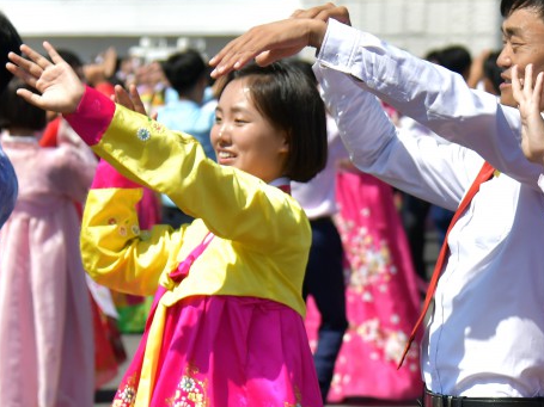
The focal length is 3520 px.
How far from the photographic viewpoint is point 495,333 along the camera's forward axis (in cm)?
716

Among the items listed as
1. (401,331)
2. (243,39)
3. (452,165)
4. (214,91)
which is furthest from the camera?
(401,331)

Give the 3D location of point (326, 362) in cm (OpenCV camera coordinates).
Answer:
(23, 67, 1475)

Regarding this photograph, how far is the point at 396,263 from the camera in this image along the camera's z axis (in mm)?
18972

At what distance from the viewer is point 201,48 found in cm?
5928

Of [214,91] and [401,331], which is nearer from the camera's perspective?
[214,91]

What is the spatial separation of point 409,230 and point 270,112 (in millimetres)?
16661

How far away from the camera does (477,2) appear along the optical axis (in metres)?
50.8

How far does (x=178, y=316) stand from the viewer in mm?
8016

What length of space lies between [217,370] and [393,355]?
1068cm

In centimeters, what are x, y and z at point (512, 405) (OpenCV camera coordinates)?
(49, 41, 713)

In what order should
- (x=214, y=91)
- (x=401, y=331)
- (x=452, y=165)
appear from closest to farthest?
(x=452, y=165)
(x=214, y=91)
(x=401, y=331)

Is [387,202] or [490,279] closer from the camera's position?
[490,279]

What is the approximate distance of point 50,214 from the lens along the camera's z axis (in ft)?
44.1

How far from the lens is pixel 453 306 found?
7.28 meters

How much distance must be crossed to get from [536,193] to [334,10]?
56cm

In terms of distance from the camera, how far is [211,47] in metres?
63.2

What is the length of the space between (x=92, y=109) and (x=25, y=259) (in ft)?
21.5

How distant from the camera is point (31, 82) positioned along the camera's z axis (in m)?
6.90

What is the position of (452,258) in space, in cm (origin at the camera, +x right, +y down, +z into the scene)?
(38, 12, 739)

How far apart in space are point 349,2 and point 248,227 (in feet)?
150

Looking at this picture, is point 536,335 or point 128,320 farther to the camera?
point 128,320

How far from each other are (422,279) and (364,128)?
1788 cm
